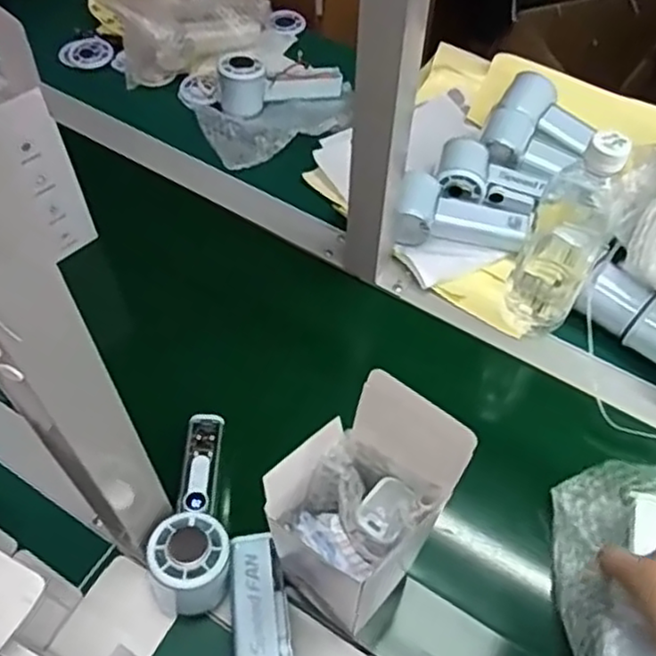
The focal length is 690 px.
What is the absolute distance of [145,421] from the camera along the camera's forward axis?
0.916 metres

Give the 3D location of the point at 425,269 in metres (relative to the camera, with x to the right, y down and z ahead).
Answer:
(0.100, -0.060, 0.699)

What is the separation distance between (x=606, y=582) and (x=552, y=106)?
0.515 m

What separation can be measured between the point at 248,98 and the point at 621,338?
50.5 cm

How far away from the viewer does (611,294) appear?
0.648 m

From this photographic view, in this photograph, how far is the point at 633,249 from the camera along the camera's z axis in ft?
2.033

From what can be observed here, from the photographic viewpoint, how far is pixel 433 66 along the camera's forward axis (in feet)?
2.761

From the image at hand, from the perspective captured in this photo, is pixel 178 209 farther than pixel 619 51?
No

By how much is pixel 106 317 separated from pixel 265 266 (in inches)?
8.03

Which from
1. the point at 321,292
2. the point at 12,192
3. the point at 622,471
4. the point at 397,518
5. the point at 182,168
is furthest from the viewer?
the point at 321,292

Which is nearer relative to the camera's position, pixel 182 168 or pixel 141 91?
pixel 182 168

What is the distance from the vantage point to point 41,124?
60.4 cm

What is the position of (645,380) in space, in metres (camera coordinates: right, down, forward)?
(0.308, 0.051, 0.665)

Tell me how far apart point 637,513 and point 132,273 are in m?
0.595

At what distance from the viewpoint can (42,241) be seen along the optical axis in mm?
688

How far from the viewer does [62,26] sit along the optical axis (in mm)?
1036

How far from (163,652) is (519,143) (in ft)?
1.968

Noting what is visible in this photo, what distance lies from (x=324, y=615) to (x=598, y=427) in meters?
0.385

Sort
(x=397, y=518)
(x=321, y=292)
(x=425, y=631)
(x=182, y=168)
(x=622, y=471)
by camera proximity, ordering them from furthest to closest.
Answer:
(x=425, y=631) → (x=321, y=292) → (x=182, y=168) → (x=622, y=471) → (x=397, y=518)

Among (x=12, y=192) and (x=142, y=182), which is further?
(x=142, y=182)

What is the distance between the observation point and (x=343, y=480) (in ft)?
1.392

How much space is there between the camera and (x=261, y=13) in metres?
0.930

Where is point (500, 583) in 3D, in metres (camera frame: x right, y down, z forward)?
(0.142, 0.210, 0.563)
